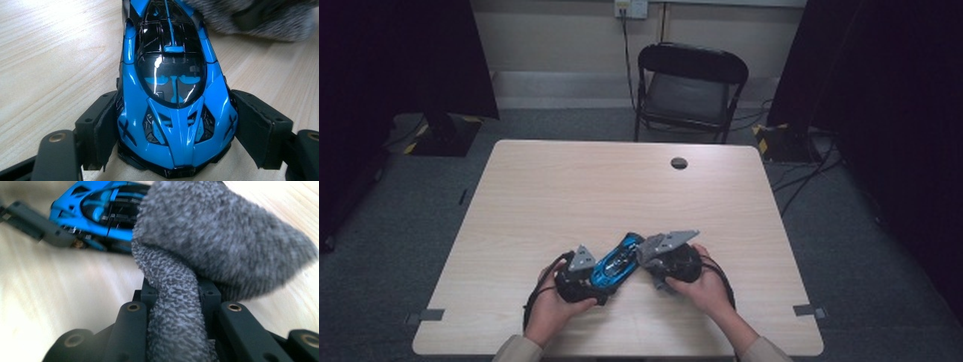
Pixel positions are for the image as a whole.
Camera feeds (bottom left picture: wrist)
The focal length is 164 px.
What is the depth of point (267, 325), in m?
0.117
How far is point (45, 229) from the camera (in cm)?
11.5
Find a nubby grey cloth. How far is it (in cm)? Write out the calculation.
Pixel: (222, 238)
Opposite edges: (143, 271), (296, 271)
Size in the image = 296 − 143 = 153 px
Physical size ≈ 7.3 cm
Distance from the camera = focal length × physical size ÷ size in the image = 164 × 7.3 ÷ 153 = 7.8 cm
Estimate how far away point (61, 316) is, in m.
0.119
